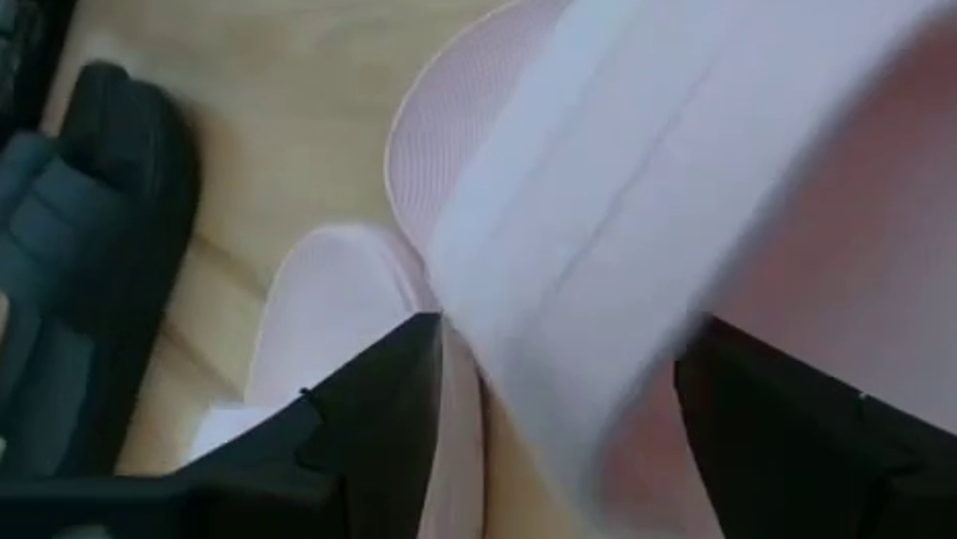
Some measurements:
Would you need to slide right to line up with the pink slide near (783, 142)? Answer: yes
